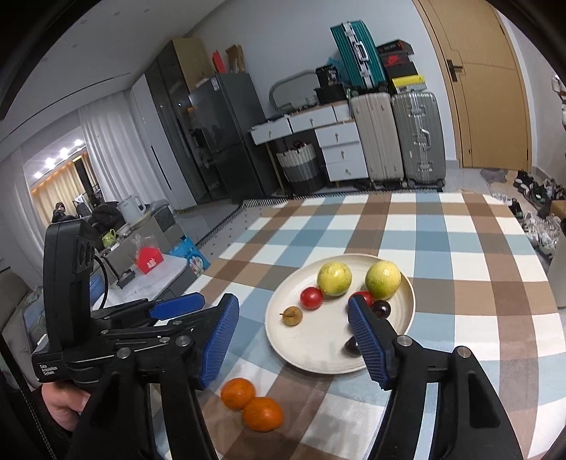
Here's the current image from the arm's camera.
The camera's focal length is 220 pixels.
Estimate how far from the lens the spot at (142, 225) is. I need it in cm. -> 112.0 cm.
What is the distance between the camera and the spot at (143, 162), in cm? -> 269.6 cm from the camera.
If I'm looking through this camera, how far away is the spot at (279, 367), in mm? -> Estimated at 240 mm.
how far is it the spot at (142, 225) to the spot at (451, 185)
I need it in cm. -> My estimate is 224.8 cm.
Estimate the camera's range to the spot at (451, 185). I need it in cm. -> 134.6 cm.
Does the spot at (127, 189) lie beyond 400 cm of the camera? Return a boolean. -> false
